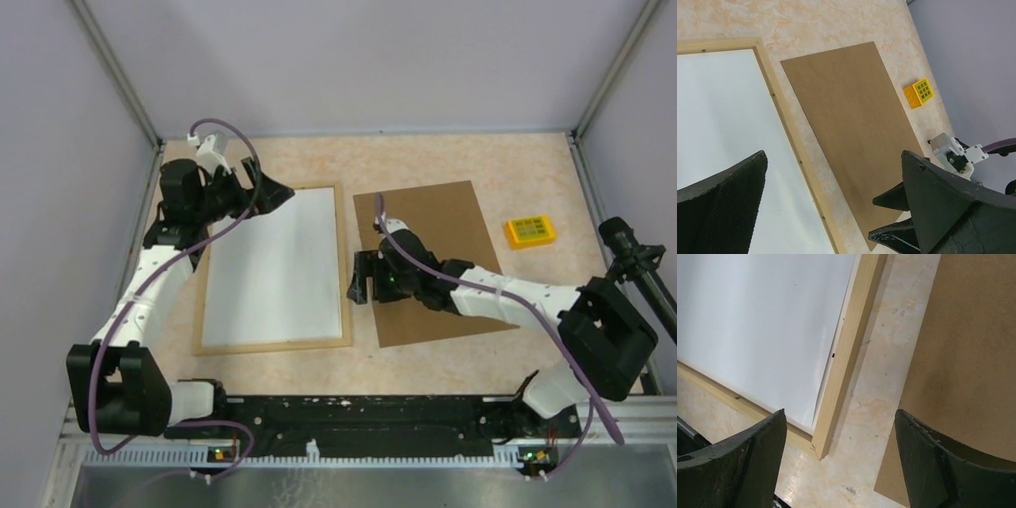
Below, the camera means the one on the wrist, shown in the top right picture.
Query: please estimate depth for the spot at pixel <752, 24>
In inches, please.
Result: 15.6 in
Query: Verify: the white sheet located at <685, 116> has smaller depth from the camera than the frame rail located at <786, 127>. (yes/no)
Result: yes
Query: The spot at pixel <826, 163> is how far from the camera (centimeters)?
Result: 42.8 cm
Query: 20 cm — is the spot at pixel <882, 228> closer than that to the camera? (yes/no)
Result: no
